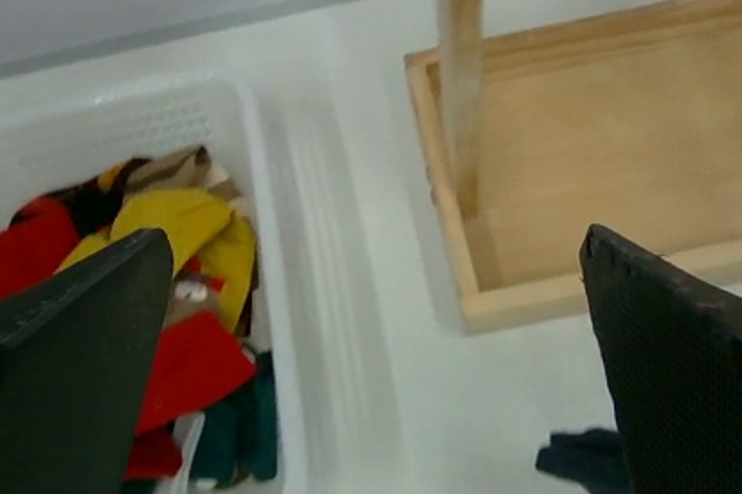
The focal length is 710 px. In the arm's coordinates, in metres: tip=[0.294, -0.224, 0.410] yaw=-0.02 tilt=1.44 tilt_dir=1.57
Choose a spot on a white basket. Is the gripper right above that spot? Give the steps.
White basket: at (265, 262)
Going straight down, the gripper lands at: (430, 491)
Offset right in the image ≈ -0.102 m
Offset up in the image ≈ 0.128 m
Image right, in the arm's axes = (cos(yaw), sin(yaw)) = (cos(-0.02), sin(-0.02)) = (1.000, -0.020)
Image up, in the arm's axes = (-sin(yaw), cos(yaw)) = (0.020, 1.000)
Move = offset right × image right + offset up × image up = -0.102 × (1.000, -0.020) + 0.128 × (0.020, 1.000) = (-0.099, 0.130) m
Goal = tip + move = (0.294, -0.224) + (-0.099, 0.130) = (0.195, -0.094) m
Distance to move = √((-0.099)² + 0.130²) = 0.163 m
Lined up (within 0.02 m)? 0.163 ≥ 0.02, so no
